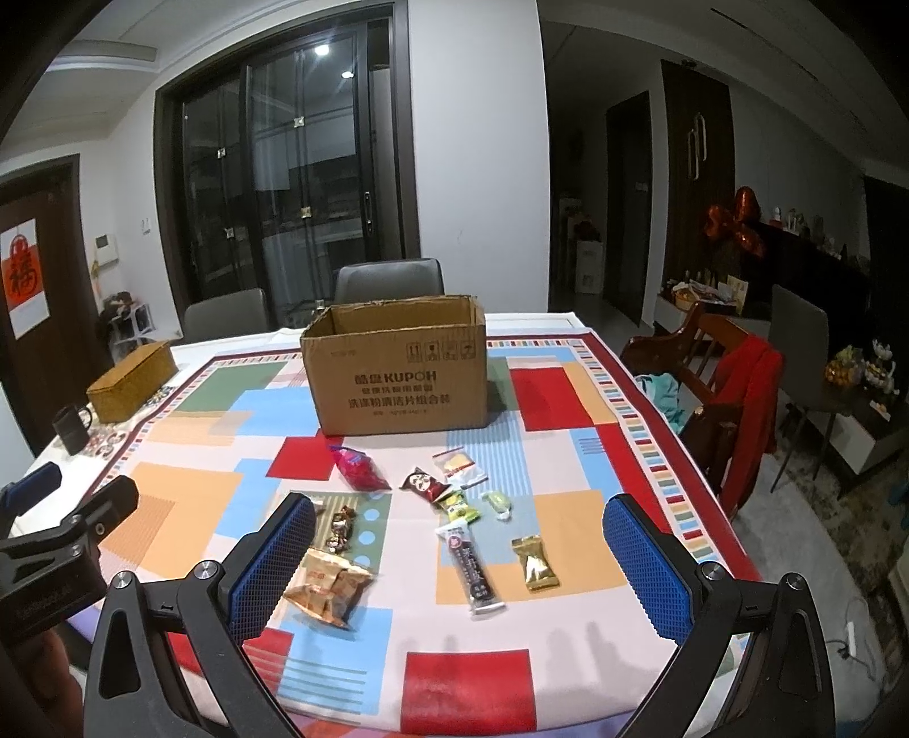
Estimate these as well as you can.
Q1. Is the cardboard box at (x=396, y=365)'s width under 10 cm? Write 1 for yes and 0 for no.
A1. 0

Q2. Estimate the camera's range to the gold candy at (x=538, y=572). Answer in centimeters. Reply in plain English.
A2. Somewhere near 28.4 cm.

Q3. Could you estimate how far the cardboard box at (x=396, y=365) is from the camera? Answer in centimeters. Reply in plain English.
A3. Looks like 42.2 cm.

